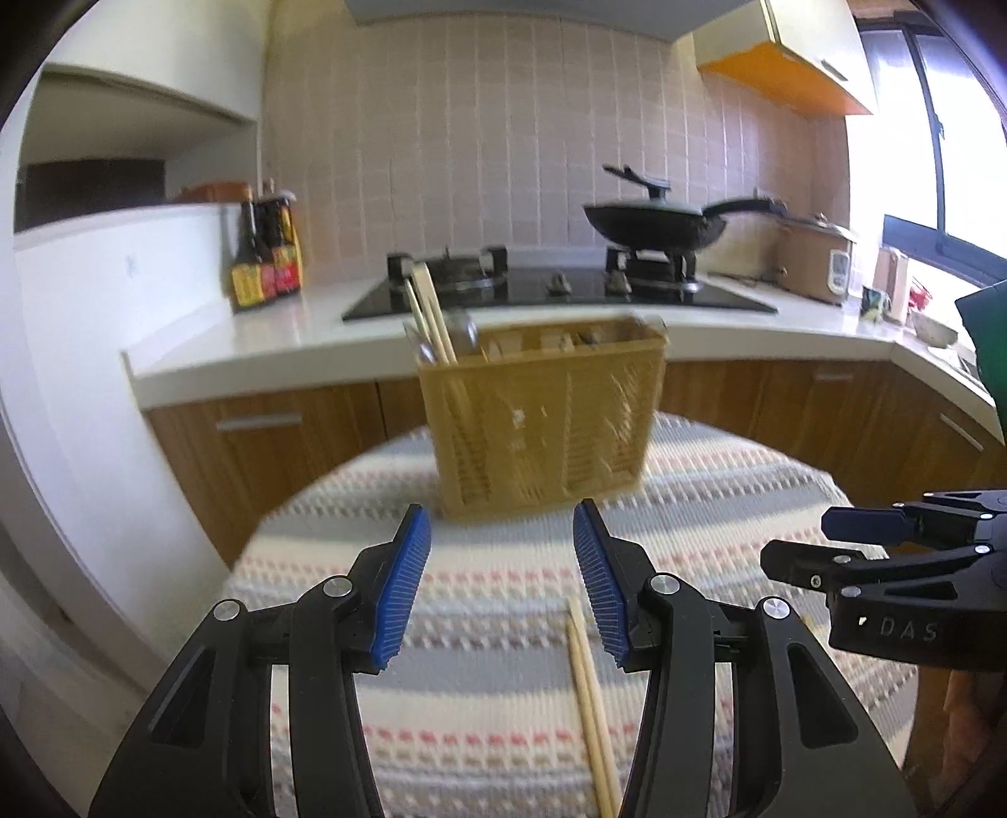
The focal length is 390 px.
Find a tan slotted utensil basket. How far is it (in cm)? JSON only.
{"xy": [540, 418], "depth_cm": 27.3}
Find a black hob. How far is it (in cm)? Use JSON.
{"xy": [613, 291], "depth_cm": 56.0}
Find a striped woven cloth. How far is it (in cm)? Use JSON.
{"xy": [470, 717], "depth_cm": 17.5}
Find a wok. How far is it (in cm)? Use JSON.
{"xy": [655, 223], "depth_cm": 58.6}
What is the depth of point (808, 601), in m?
0.205
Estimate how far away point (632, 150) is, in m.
0.824
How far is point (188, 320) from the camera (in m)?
0.511
